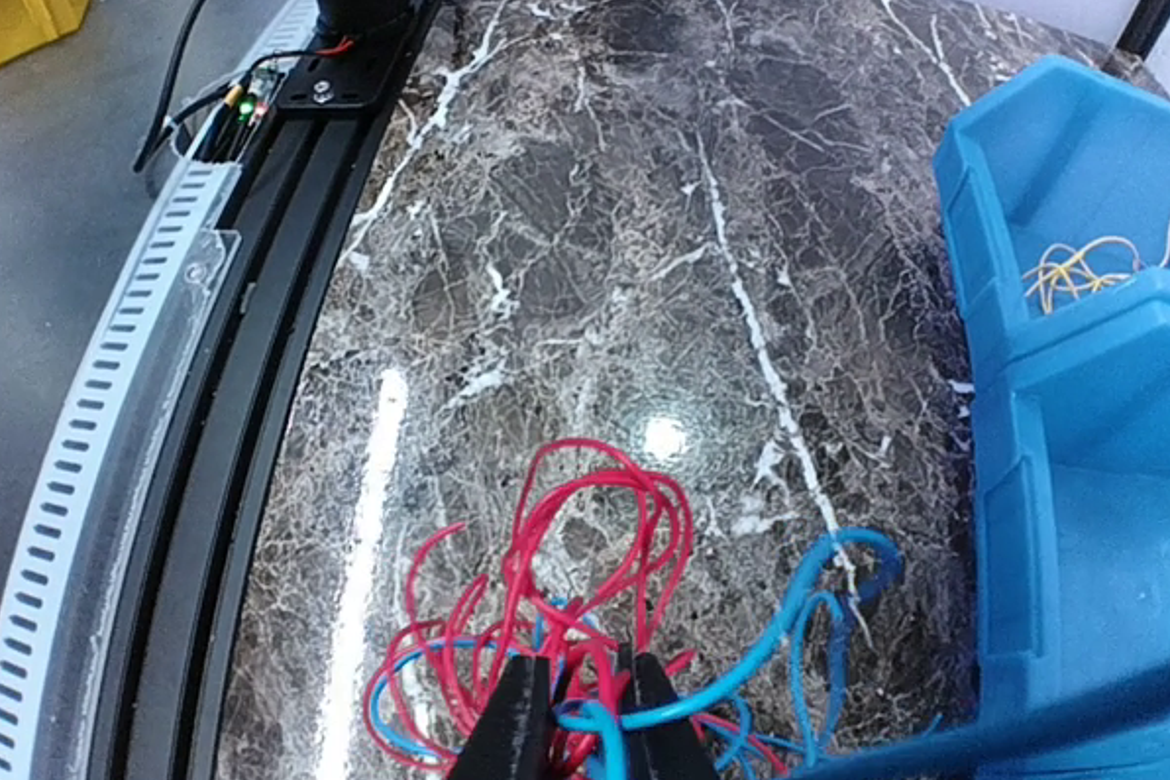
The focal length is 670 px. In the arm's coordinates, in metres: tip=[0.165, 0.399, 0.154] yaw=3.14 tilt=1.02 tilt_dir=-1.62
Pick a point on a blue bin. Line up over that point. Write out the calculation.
Blue bin: pixel (1072, 156)
Going straight down, the gripper lands at: (557, 707)
Offset right in the image ≈ 0.272 m
Offset up in the image ≈ 0.230 m
Image right, in the arm's axes = (cos(yaw), sin(yaw)) = (cos(3.14), sin(3.14)) = (-1.000, 0.002)
Image up, in the arm's axes = (-sin(yaw), cos(yaw)) = (-0.002, -1.000)
Move = offset right × image right + offset up × image up = 0.272 × (-1.000, 0.002) + 0.230 × (-0.002, -1.000) = (-0.272, -0.229) m
Goal = tip + move = (0.165, 0.399) + (-0.272, -0.229) = (-0.107, 0.170) m
Length of the move = √((-0.272)² + (-0.229)²) = 0.356 m
Lined up before moving (within 0.02 m)? 0.356 ≥ 0.02, so no
